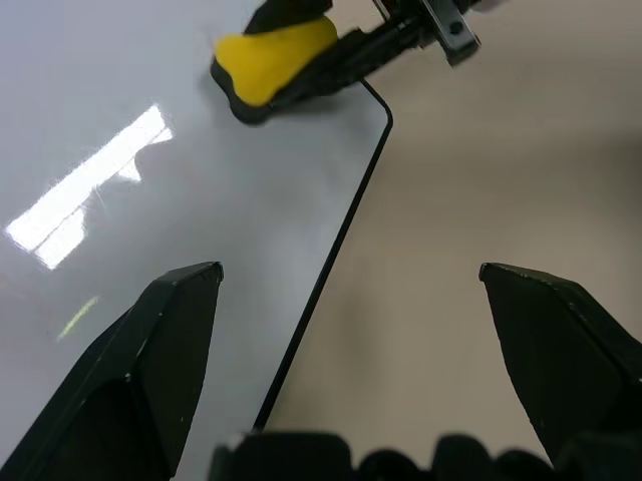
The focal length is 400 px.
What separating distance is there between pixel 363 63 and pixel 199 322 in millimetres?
150

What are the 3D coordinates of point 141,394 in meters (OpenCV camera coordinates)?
(-0.028, 0.024, 0.060)

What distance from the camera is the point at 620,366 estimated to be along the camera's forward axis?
5.9 cm

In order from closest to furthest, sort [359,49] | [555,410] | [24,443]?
[24,443], [555,410], [359,49]

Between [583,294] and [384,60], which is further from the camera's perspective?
[384,60]

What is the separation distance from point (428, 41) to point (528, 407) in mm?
175

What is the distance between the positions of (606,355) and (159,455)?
0.074 m

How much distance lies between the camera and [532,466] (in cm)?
5.7

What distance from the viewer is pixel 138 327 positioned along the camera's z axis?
6.6 cm

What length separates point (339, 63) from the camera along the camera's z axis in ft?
0.592

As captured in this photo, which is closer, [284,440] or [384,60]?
[284,440]

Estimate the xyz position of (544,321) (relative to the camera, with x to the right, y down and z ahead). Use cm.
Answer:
(4.4, 1.6, 7.7)

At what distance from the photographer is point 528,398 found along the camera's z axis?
0.083 metres

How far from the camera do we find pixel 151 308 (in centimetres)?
7.0

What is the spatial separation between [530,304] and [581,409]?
2.2cm

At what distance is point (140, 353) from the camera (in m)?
0.061

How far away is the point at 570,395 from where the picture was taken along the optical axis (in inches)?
2.75

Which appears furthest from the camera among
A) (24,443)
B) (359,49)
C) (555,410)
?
(359,49)

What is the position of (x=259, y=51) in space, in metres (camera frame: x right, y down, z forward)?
(-0.028, -0.088, 0.180)

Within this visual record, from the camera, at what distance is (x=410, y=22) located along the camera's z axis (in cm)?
18.1

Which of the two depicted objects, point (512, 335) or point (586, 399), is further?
point (512, 335)

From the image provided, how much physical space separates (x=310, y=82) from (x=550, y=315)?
149 mm

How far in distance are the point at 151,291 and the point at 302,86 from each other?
0.459 ft
